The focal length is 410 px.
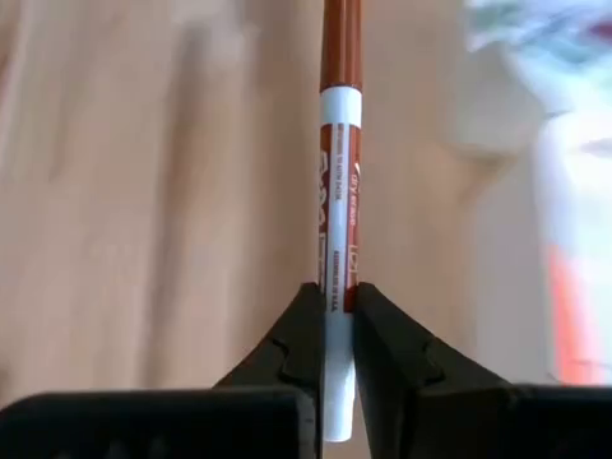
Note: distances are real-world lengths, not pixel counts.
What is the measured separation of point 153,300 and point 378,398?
0.148 m

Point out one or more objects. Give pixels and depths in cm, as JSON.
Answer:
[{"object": "red-brown cap", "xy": [342, 41], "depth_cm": 10.1}]

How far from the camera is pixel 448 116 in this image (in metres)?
0.253

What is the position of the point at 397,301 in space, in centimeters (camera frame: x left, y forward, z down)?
(-4.8, 21.8, 3.8)

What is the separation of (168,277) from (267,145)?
8.7 centimetres

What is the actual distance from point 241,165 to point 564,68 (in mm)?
229

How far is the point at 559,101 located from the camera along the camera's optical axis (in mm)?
271

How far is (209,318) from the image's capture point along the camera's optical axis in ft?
0.651

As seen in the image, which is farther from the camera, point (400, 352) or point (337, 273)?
point (337, 273)

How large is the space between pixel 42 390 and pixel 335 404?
0.527 feet

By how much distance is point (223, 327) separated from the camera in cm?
19.9

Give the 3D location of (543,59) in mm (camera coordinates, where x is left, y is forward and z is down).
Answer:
(-159, 277, -114)

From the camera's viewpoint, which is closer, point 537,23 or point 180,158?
point 180,158

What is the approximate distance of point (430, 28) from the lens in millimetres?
267

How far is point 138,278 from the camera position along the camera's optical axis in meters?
0.196

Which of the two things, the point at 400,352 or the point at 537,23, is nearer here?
the point at 400,352

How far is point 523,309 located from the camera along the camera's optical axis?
231mm

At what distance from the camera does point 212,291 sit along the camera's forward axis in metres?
0.202
